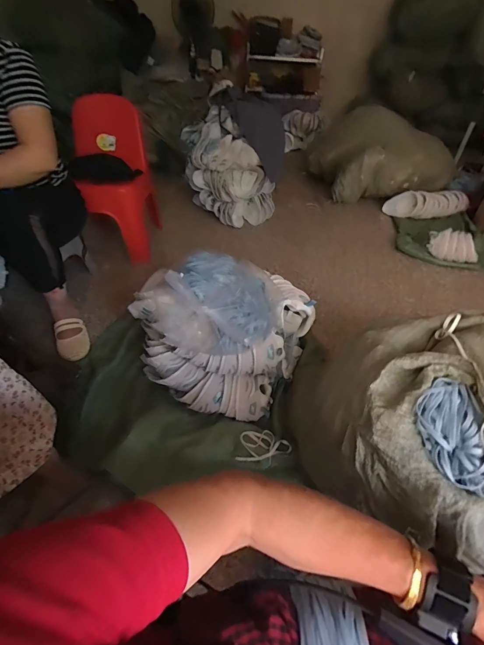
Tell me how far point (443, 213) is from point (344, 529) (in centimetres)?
215.2

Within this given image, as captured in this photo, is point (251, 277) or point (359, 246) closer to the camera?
point (251, 277)

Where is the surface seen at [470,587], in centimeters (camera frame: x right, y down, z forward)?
(17.6, 20.5, 25.2)

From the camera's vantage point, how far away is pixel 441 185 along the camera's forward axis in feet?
6.57

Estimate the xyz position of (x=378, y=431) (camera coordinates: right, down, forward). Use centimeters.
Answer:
(21.6, 17.2, 51.5)

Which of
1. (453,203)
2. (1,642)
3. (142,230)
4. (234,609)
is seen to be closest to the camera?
(1,642)

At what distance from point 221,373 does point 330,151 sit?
1.81 m

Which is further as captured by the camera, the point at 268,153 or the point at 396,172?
the point at 396,172

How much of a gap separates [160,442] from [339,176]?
6.423 ft

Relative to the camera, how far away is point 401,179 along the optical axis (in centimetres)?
198.2

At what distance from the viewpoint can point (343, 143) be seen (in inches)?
78.75

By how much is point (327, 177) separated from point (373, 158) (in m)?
0.36

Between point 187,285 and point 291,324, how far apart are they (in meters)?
0.29

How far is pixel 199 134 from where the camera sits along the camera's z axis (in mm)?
1691

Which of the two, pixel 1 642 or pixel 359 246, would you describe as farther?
pixel 359 246

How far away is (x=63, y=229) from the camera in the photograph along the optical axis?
3.557ft

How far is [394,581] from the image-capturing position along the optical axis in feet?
0.87

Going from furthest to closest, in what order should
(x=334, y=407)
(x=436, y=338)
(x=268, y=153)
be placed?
(x=268, y=153) > (x=436, y=338) > (x=334, y=407)

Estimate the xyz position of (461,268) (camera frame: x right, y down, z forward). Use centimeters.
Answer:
(104.8, -25.8, 155.8)

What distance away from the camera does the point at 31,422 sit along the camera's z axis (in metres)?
0.43

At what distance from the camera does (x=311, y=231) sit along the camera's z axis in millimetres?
1876

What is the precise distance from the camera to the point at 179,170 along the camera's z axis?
2.45 meters

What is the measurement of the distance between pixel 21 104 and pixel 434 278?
1.63m
